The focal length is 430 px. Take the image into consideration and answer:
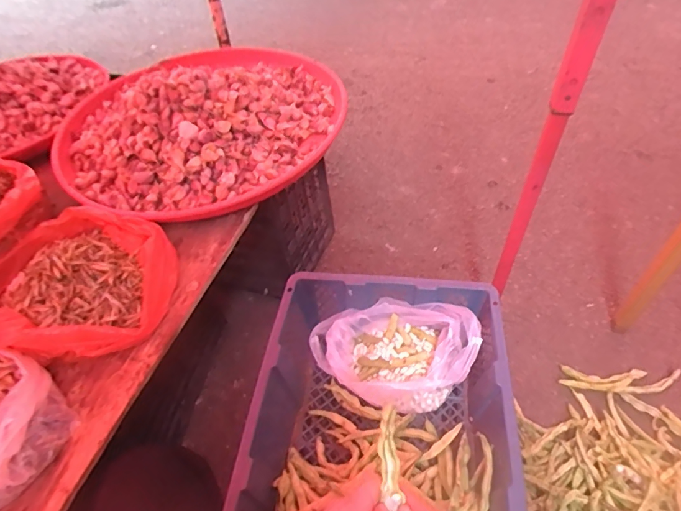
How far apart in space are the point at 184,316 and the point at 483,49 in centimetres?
199.4

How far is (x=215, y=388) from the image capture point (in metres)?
1.131

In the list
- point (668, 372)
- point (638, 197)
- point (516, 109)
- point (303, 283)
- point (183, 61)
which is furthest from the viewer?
point (516, 109)

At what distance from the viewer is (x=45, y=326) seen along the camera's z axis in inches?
25.83

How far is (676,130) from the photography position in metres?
1.531

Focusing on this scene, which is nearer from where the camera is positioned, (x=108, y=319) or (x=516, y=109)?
(x=108, y=319)

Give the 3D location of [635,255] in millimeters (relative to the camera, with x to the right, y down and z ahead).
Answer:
(848, -1, 1197)

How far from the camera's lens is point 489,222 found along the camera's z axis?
4.460 ft

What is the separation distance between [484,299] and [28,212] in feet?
2.590

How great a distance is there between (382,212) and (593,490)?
935 millimetres

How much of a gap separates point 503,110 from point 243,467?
164.9 centimetres

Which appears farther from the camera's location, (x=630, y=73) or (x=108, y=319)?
(x=630, y=73)

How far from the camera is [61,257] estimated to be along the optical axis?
68.2 cm

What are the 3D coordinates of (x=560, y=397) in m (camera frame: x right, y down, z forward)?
(0.509, 0.328, 0.975)

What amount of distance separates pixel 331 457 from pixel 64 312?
0.458 metres

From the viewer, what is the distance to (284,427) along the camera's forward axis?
2.366ft

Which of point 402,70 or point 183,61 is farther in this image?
point 402,70

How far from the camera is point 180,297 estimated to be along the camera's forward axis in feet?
2.355

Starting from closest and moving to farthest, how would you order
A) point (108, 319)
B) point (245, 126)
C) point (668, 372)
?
1. point (108, 319)
2. point (245, 126)
3. point (668, 372)

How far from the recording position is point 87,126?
0.990m

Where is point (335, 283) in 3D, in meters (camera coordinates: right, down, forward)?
(-0.006, 0.048, 0.760)

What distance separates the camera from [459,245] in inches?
51.71

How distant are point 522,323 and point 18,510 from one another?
3.410ft
